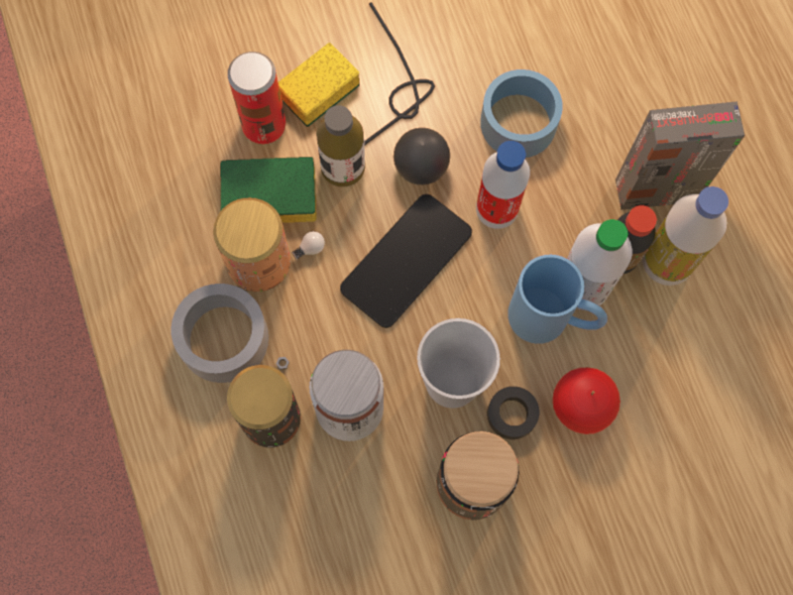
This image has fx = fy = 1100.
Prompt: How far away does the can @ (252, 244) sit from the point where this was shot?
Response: about 1.17 m

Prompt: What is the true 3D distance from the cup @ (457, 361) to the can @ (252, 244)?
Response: about 0.27 m

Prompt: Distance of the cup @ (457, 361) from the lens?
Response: about 1.24 m

